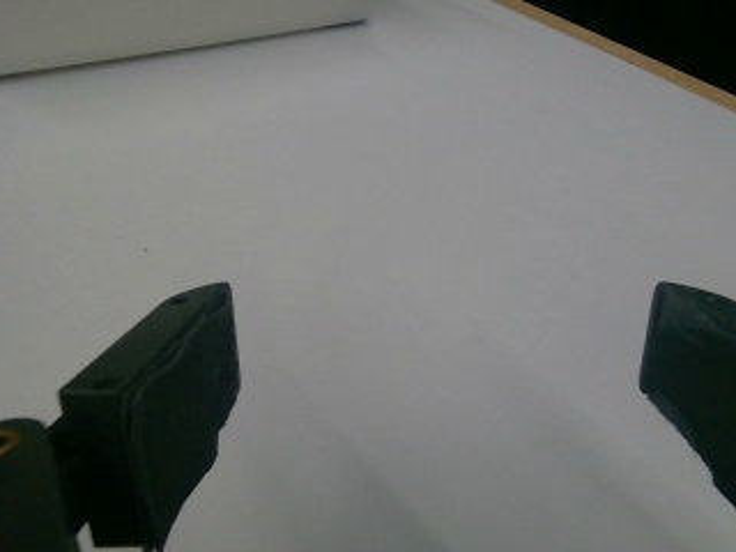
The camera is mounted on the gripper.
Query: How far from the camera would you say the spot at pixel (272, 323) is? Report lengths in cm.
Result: 17.6
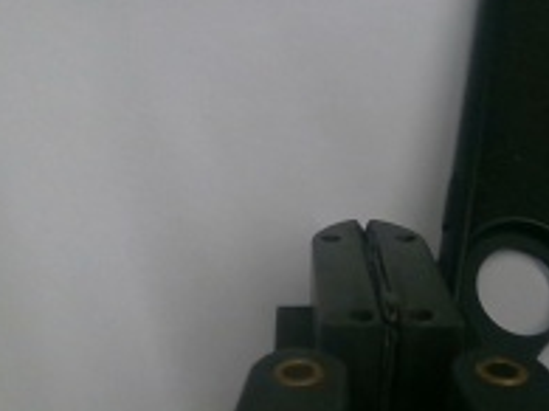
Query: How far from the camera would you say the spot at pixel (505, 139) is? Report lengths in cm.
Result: 12.7
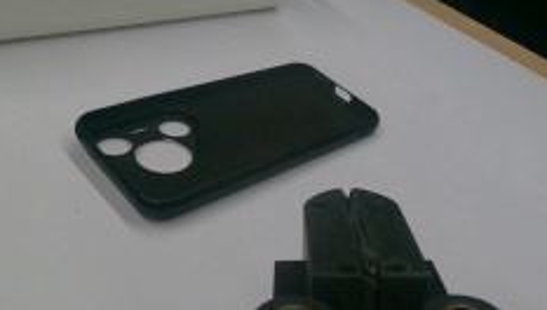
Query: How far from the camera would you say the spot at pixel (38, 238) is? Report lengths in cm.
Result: 21.4
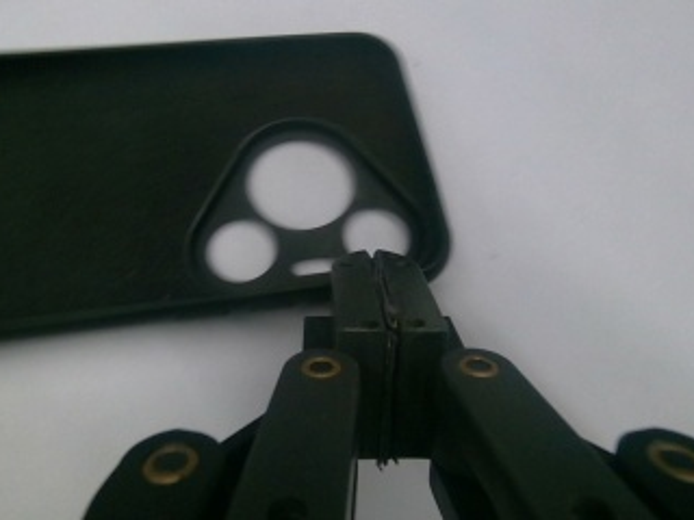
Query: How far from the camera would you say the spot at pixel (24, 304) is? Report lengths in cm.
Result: 10.8
